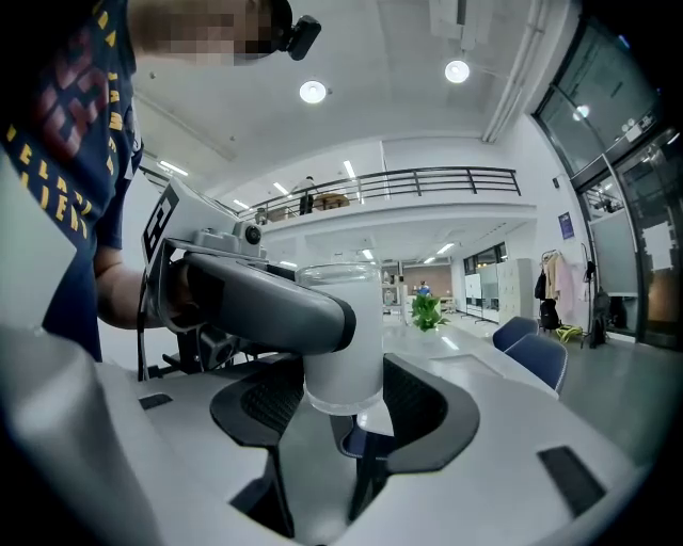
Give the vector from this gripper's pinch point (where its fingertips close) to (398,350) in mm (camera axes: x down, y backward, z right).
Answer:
(379, -726, 323)

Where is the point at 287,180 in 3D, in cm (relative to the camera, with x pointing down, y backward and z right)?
(-377.0, -577.0, -222.3)

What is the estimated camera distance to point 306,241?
3782mm

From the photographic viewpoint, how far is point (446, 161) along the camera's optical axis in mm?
3028

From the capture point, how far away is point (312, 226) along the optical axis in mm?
3473

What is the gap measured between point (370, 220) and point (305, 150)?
2.959 metres

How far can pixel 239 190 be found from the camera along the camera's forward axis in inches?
230.95

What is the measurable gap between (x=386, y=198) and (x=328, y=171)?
339.1 cm

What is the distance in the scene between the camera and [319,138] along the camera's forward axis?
3524mm

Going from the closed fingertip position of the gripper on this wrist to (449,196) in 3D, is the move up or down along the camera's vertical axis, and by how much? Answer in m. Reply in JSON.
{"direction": "up", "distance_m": 1.571}

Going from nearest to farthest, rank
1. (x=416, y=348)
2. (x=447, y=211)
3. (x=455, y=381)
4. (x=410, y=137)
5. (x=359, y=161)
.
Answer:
(x=455, y=381)
(x=416, y=348)
(x=447, y=211)
(x=410, y=137)
(x=359, y=161)

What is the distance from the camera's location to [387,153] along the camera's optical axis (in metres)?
3.430

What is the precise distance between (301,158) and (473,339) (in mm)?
5323

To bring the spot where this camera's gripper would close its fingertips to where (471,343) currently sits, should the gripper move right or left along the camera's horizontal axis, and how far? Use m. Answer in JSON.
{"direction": "right", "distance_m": 0.744}

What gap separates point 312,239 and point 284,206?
55.73 inches

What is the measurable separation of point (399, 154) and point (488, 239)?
3985mm

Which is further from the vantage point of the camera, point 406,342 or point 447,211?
point 447,211

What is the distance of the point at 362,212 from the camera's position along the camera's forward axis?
10.182ft

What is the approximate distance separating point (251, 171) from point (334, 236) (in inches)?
149.75

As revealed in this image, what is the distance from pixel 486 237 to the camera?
4.225 metres

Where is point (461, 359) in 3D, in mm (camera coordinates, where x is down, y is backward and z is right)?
(371, -551, 512)

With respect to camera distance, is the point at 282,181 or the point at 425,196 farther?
the point at 282,181

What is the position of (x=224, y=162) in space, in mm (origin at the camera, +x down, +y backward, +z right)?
(-3803, -4087, -4022)

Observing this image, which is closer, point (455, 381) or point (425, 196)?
point (455, 381)

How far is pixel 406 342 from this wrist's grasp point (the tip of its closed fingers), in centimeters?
101.9

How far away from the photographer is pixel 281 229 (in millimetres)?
3687

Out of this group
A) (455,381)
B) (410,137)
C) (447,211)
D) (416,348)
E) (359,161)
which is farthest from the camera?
(359,161)
